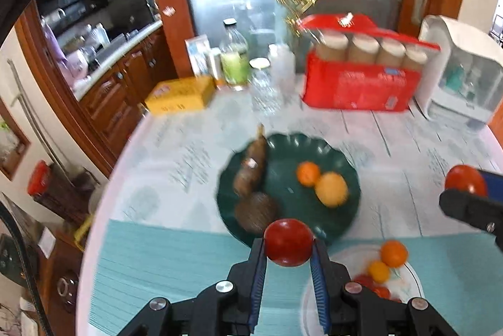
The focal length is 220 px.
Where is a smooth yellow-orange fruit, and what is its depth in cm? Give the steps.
Pixel: (330, 187)
Edges: (323, 173), (339, 205)
Size in the image = sqrt((339 - 323)^2 + (205 - 173)^2) = 36 px
True size: about 5.6 cm
Depth = focal length * true size / size in the image = 220 * 5.6 / 36 = 34.2 cm
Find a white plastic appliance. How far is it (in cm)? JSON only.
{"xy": [456, 84], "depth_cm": 39.8}
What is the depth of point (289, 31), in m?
0.514
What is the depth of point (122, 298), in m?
0.274
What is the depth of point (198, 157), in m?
0.428
